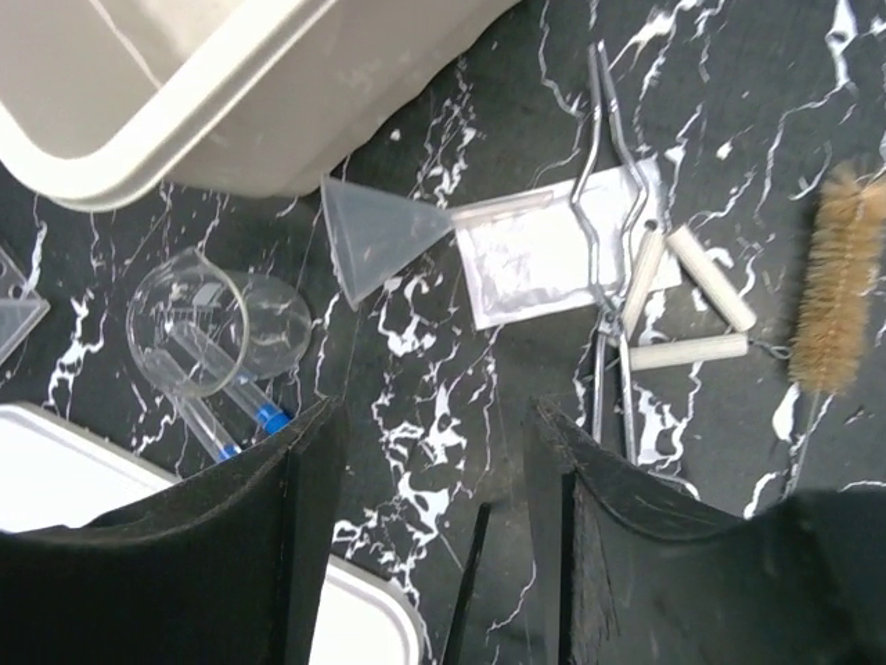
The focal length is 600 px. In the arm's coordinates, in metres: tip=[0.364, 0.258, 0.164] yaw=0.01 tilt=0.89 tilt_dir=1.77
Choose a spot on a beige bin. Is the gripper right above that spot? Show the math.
Beige bin: at (223, 96)
Where the gripper would land: (512, 372)
Error right in the picture ≈ -0.059 m
Error up in the picture ≈ 0.084 m
Picture right, in the arm's axes = (cos(yaw), sin(yaw)) = (cos(0.01), sin(0.01)) = (1.000, 0.010)
Picture up, in the arm's axes = (-sin(yaw), cos(yaw)) = (-0.010, 1.000)
Move = error right * picture right + error up * picture up = -0.059 * (1.000, 0.010) + 0.084 * (-0.010, 1.000) = (-0.060, 0.083) m
Target = tip + move = (0.364, 0.258) + (-0.060, 0.083) = (0.304, 0.341) m
Length of the move = sqrt((-0.060)^2 + 0.083^2) = 0.102 m
Lined up (within 0.02 m)? 0.102 >= 0.02, so no
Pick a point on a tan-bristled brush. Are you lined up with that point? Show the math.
Tan-bristled brush: at (856, 208)
Where the gripper would land: (512, 372)
Error right in the picture ≈ 0.144 m
Error up in the picture ≈ 0.069 m
Picture right, in the arm's axes = (cos(yaw), sin(yaw)) = (cos(0.01), sin(0.01)) = (1.000, 0.010)
Picture up, in the arm's axes = (-sin(yaw), cos(yaw)) = (-0.010, 1.000)
Move = error right * picture right + error up * picture up = 0.144 * (1.000, 0.010) + 0.069 * (-0.010, 1.000) = (0.143, 0.070) m
Target = tip + move = (0.364, 0.258) + (0.143, 0.070) = (0.507, 0.328) m
Length of the move = sqrt(0.143^2 + 0.070^2) = 0.159 m
Lined up (within 0.02 m)? 0.159 >= 0.02, so no
